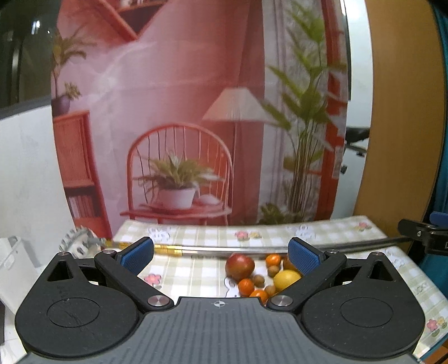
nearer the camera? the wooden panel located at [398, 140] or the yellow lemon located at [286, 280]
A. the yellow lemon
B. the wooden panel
A
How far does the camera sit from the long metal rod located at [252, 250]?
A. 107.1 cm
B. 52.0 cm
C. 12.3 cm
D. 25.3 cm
B
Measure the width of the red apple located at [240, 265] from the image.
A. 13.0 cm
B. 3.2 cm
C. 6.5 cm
C
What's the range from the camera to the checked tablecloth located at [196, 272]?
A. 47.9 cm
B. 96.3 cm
A
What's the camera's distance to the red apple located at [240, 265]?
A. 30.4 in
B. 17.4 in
B
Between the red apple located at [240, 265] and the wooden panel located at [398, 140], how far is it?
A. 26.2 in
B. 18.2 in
A
